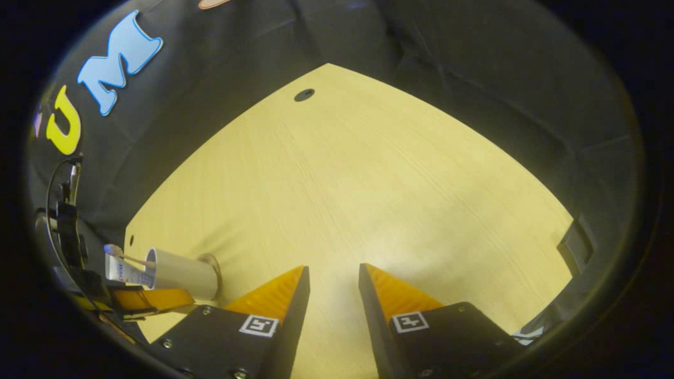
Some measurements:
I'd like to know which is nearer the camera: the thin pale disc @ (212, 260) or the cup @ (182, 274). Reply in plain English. The cup sits closer.
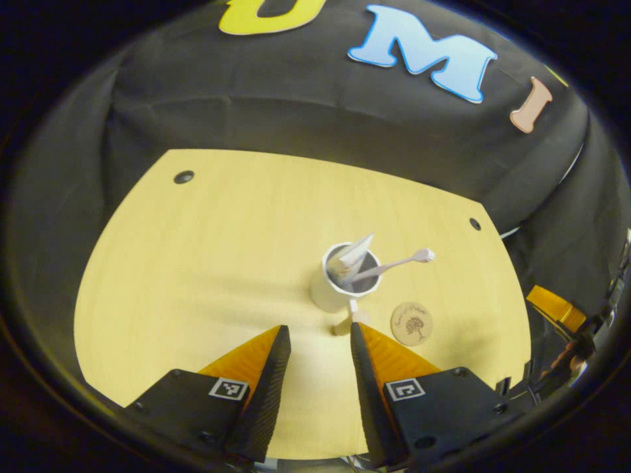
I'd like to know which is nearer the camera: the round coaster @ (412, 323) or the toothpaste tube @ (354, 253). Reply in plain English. The toothpaste tube sits closer.
